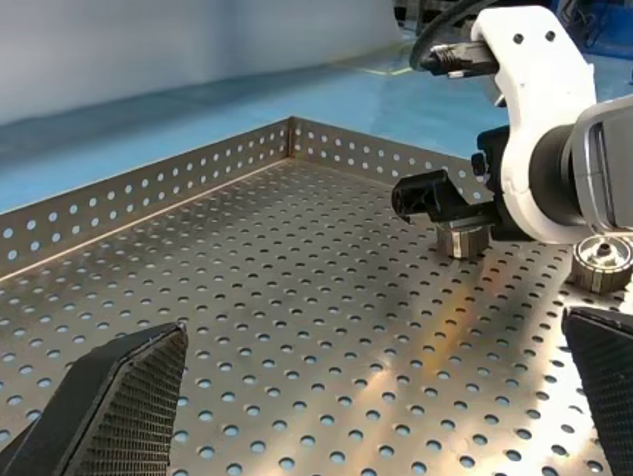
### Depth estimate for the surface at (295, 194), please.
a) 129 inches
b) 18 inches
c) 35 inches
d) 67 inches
b

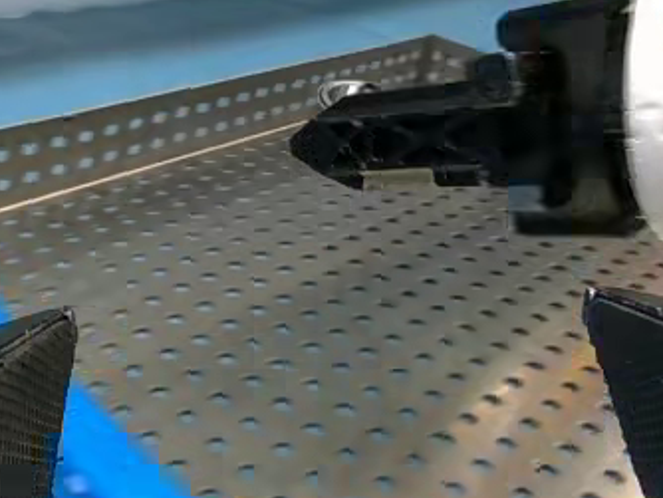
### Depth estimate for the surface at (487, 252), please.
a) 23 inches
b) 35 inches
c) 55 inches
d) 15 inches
d

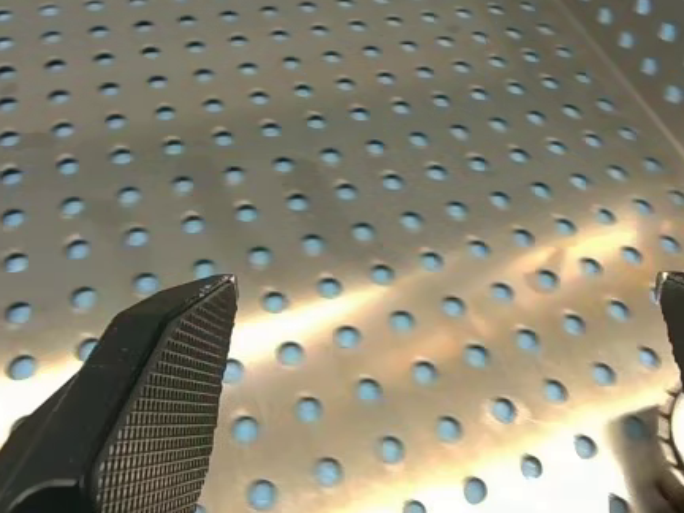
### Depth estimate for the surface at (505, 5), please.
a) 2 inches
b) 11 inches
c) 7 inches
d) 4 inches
b

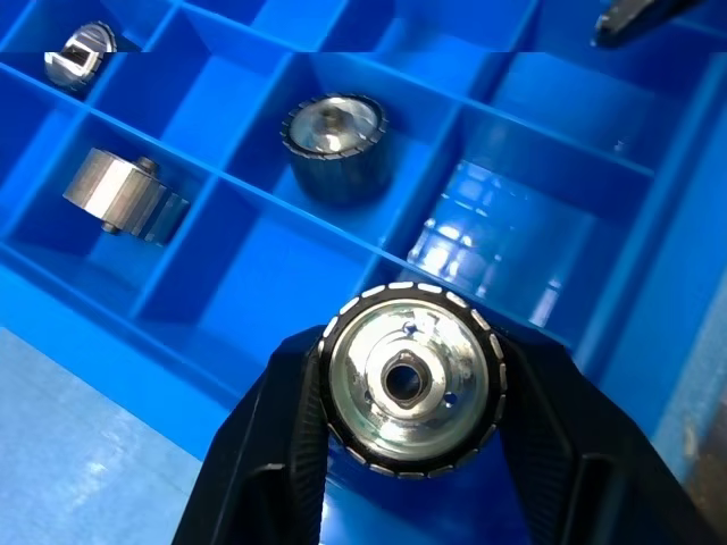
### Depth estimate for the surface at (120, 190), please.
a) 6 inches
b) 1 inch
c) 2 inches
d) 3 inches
a

